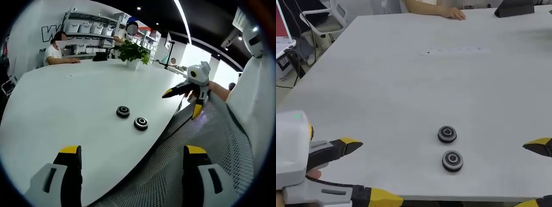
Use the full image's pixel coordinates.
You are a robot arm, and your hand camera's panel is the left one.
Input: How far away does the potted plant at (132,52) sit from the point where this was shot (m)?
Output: 0.829 metres.
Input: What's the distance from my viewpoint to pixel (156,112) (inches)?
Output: 14.3 inches.
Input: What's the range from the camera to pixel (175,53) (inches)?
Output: 173.6 inches.
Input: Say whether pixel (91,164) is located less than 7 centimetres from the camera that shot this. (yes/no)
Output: No.
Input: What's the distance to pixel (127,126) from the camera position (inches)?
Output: 10.3 inches.
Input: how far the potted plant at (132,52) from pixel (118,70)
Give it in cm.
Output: 27.2 centimetres.
